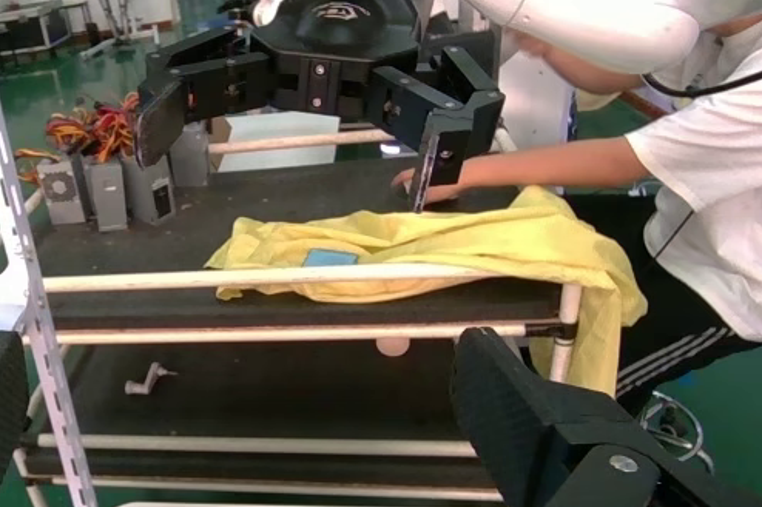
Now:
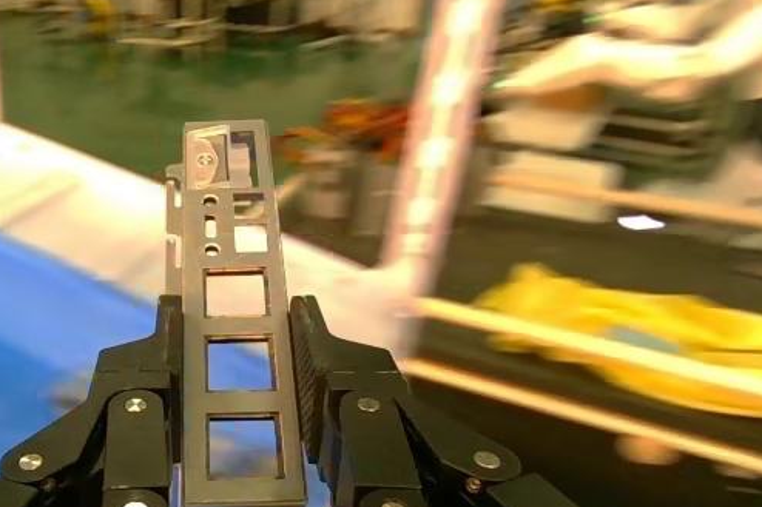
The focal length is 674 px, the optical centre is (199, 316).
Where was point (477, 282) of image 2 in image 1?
[216, 243]
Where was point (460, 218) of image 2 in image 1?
[196, 191]
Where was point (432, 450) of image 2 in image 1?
on the gripper
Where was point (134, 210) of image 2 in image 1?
out of view
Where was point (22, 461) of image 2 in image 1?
on the gripper
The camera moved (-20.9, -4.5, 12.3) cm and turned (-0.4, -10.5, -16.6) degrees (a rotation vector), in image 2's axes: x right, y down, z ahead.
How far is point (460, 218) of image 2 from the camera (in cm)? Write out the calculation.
In image 1: (196, 191)
Lens distortion: small
Corrected for the turn = (196, 191) rotated by (0.4, 10.5, 16.6) degrees = (357, 206)
Parallax in x = 357 − 460 = -103 px
Pixels from centre = 357 − 199 = 158 px
Depth = (focal length × move right − pixels from centre × move ahead) / parallax = (674 × (-20.9) − 158 × 12.3) / (-103) = (-14086.6 − 1943.4) / (-103) = -16030 / (-103) = 155.6 cm
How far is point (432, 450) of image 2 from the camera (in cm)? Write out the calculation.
In image 1: it moves with the camera, so can't triangulate
Depth by eye ≈ 11.0 cm
